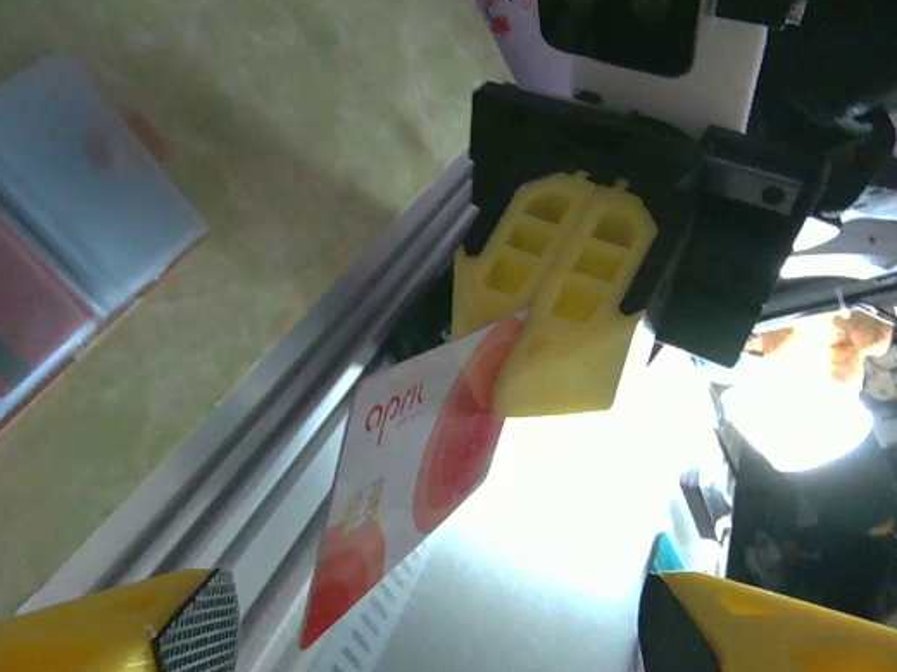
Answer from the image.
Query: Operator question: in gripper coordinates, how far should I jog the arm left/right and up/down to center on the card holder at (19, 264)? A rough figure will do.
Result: 17 cm to the left, 3 cm down
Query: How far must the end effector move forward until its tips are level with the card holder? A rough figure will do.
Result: approx. 18 cm
